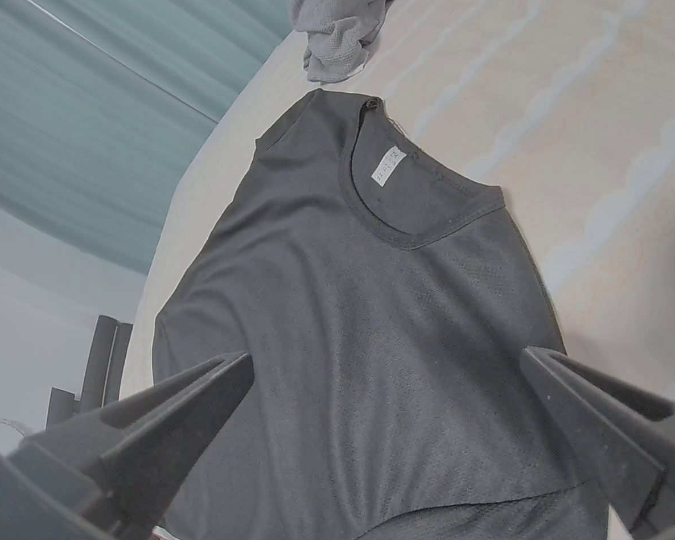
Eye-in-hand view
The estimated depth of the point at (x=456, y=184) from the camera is 0.165m.
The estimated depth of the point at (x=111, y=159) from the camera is 1.564m.
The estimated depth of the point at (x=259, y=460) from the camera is 0.220m.
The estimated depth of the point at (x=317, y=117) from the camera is 0.317m.
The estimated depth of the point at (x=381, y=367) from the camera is 0.166m.
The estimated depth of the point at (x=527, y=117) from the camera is 0.136m.
